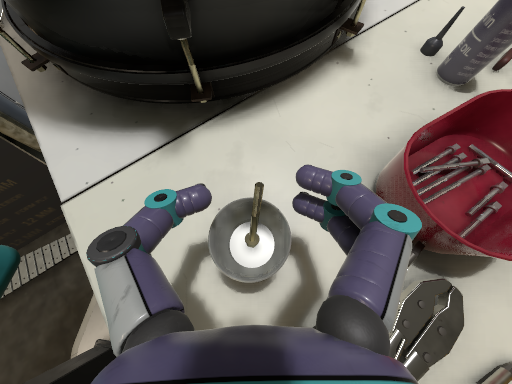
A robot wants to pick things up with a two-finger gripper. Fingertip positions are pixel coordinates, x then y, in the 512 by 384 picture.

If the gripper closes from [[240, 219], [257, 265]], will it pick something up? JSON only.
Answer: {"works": false, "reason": "too_narrow"}

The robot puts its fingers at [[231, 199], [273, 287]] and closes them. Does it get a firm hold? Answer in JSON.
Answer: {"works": true}

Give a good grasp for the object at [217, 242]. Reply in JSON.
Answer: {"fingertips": [[200, 258], [298, 222]]}

